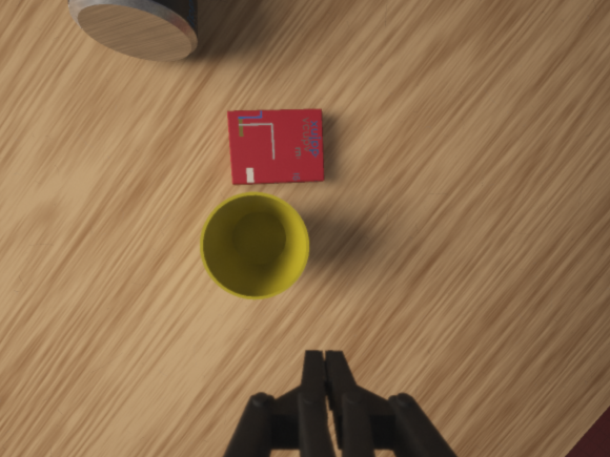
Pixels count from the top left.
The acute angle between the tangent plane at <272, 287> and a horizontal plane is 83 deg.
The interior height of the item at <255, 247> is 6.0 centimeters.
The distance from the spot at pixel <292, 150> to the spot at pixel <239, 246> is 9.0 centimeters.
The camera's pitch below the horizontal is 83 deg.
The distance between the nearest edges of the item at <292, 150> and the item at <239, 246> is 1.8 centimeters.
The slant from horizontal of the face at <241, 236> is 0 deg.
